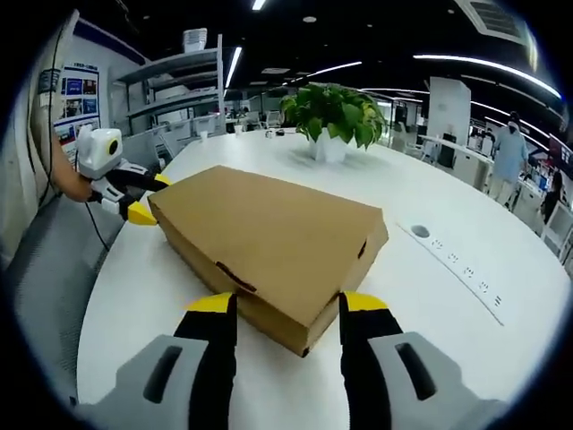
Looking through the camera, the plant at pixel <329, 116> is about 53cm away.
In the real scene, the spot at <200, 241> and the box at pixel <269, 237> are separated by 6cm, point to point.
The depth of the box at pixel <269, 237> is 15cm.
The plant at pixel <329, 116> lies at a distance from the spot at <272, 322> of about 58cm.
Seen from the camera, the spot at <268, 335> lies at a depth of 15cm.
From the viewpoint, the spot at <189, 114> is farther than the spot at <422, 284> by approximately 412cm.
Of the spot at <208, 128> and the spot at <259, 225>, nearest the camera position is the spot at <259, 225>.
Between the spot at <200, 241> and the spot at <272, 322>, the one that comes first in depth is the spot at <272, 322>.
